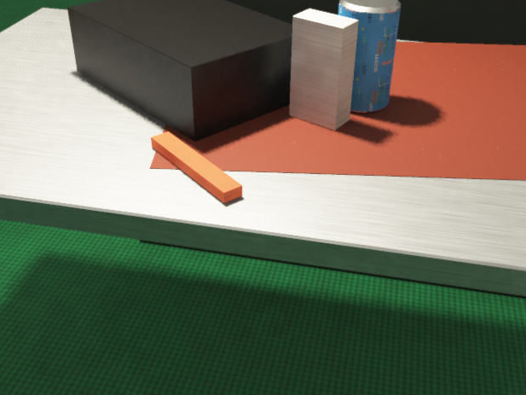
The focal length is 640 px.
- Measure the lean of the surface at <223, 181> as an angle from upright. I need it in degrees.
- 90 deg
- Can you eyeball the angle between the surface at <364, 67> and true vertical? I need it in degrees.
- 0 deg
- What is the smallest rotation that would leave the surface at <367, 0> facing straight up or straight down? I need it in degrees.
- 0 deg
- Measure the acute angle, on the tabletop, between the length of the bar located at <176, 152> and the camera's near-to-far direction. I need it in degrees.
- 38 deg
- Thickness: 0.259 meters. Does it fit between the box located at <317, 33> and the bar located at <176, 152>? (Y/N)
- N
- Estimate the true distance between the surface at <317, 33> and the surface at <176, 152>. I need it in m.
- 0.187 meters
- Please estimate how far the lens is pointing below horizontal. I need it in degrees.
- 34 deg
